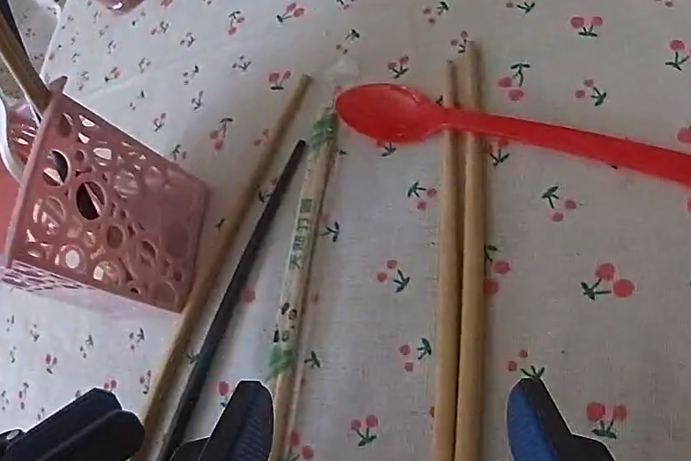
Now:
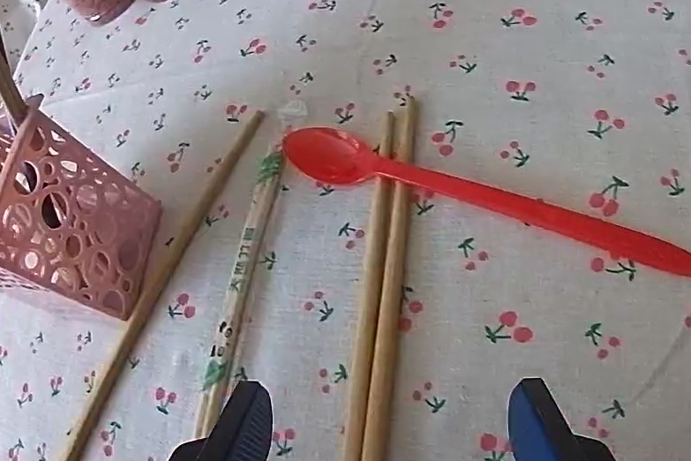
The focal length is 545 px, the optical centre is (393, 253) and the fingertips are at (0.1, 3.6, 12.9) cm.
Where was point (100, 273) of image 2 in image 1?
[147, 263]
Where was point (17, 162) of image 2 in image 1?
[44, 153]
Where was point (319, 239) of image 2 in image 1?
[387, 203]
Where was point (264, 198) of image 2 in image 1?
[320, 165]
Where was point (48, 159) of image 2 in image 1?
[79, 146]
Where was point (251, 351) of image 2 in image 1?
[322, 333]
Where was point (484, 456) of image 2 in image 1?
[591, 427]
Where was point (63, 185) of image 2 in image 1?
[98, 172]
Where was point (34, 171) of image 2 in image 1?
[65, 161]
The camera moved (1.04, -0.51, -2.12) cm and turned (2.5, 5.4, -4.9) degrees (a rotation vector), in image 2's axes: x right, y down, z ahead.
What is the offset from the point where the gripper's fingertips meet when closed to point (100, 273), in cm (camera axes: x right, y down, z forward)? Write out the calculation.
In image 1: (147, 263)
Lens distortion: too large to triangulate
Depth ~ 22.9 cm
Right of the camera ~ -13.7 cm
Down from the camera ~ 0.9 cm
From the fingertips = (right, down, depth) - fingertips = (-13.7, 0.9, 22.9) - (0.1, 3.6, 12.9) = (-13.8, -2.7, 10.0) cm
Would the fingertips close on that exact spot? no
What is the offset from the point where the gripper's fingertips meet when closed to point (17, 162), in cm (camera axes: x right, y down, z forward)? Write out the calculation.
In image 1: (44, 153)
Lens distortion: too large to triangulate
Depth ~ 17.8 cm
Right of the camera ~ -15.1 cm
Down from the camera ~ -3.6 cm
From the fingertips = (right, down, depth) - fingertips = (-15.1, -3.6, 17.8) - (0.1, 3.6, 12.9) = (-15.2, -7.2, 4.9) cm
Would the fingertips close on that exact spot? no
